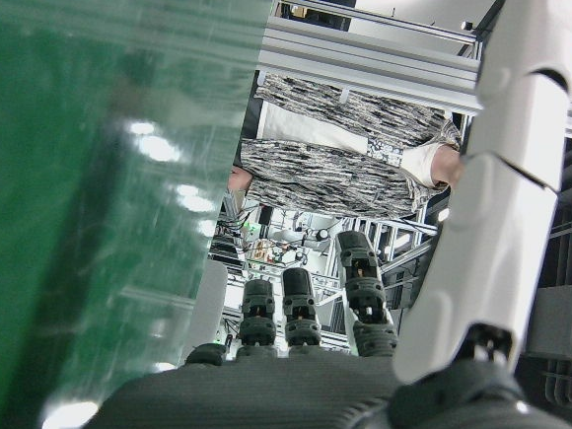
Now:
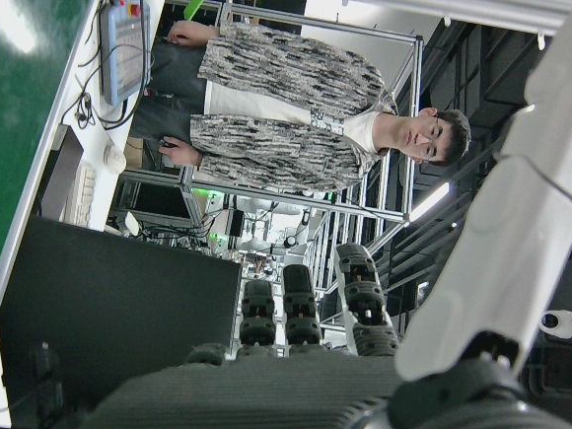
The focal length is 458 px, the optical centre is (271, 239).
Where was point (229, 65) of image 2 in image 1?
[287, 87]
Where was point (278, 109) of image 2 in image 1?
[333, 136]
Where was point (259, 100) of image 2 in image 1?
[315, 124]
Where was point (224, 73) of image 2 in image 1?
[281, 94]
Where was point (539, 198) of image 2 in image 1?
moved
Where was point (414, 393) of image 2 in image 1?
on the gripper
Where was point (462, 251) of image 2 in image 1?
on the gripper
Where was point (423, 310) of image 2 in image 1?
on the gripper
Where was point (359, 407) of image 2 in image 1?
on the gripper
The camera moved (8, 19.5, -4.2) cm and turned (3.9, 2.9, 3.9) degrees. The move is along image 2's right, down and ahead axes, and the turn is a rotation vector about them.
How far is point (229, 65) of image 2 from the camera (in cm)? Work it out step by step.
Same point in image 1: (287, 87)
Lens distortion: small
With the camera's turn undone = (287, 87) rotated by (-3.9, -2.9, -3.9) degrees = (255, 121)
Disparity in y = 121 - 65 = 56 px
Pixels from centre = 121 - 239 = -118 px
Depth = (focal length * move down - pixels from centre * move ahead) / disparity = (458 * 19.5 - (-118) * (-4.2)) / 56 = (8931 - 495.6) / 56 = 8435.4 / 56 = 150.6 cm
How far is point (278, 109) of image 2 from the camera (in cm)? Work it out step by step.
Same point in image 1: (333, 136)
Lens distortion: small
With the camera's turn undone = (333, 136) rotated by (-3.9, -2.9, -3.9) degrees = (303, 166)
Disparity in y = 166 - 109 = 57 px
Pixels from centre = 166 - 239 = -73 px
Depth = (focal length * move down - pixels from centre * move ahead) / disparity = (458 * 19.5 - (-73) * (-4.2)) / 57 = (8931 - 306.6) / 57 = 8624.4 / 57 = 151.3 cm
